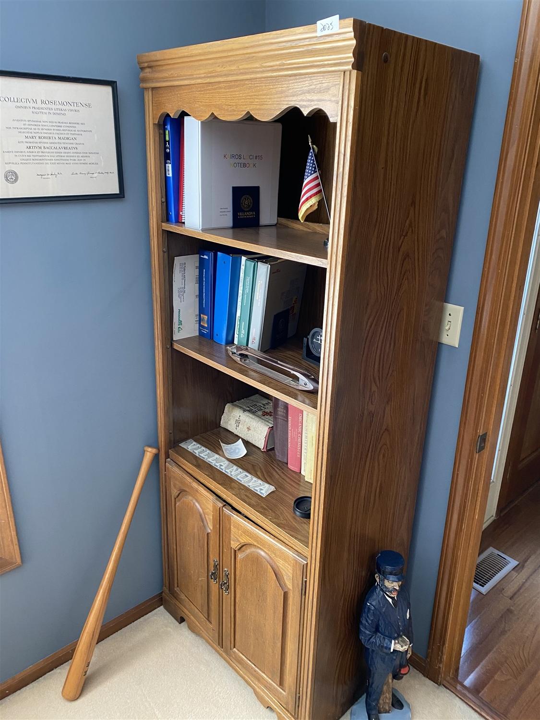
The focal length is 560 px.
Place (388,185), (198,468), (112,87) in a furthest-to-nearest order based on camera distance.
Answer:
(198,468), (112,87), (388,185)

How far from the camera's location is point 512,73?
1253 millimetres

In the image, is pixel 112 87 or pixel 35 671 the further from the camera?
pixel 35 671

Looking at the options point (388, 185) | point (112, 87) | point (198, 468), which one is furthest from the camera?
point (198, 468)

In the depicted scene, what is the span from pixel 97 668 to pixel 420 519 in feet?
3.83

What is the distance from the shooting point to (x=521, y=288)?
142cm

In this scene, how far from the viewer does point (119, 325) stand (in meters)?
1.72

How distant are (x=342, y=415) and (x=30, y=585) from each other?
45.3 inches

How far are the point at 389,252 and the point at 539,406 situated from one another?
190cm

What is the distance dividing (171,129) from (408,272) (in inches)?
30.5

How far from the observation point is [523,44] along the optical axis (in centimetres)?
121

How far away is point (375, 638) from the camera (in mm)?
1517

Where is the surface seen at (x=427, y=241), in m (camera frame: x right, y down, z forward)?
(0.38, -0.29, 1.35)

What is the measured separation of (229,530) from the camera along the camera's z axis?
165 cm

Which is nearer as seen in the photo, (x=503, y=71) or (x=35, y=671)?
(x=503, y=71)

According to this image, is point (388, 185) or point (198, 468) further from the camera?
point (198, 468)

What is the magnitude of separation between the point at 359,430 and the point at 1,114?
1.15 metres

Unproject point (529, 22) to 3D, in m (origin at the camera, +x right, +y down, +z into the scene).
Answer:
(0.55, -0.72, 1.20)

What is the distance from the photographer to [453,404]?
5.13 ft

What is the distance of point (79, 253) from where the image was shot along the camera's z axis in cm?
158

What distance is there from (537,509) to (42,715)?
7.41ft

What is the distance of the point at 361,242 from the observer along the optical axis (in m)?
1.17

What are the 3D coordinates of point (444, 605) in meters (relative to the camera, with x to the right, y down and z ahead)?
(0.54, 0.75, 1.73)
